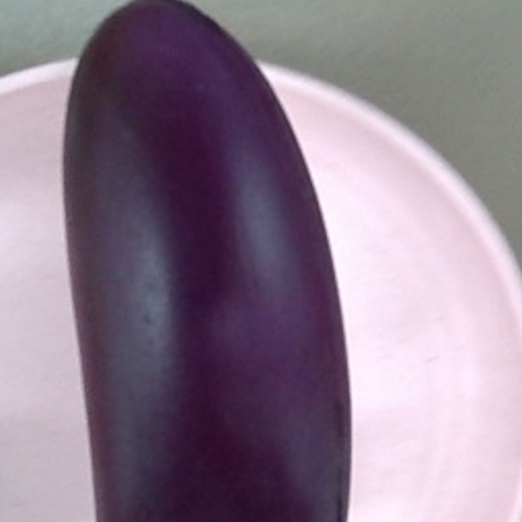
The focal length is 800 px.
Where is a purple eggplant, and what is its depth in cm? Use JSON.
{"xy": [208, 317], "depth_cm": 10.1}
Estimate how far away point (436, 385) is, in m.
0.220
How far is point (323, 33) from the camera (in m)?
0.198
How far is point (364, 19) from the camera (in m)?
0.200
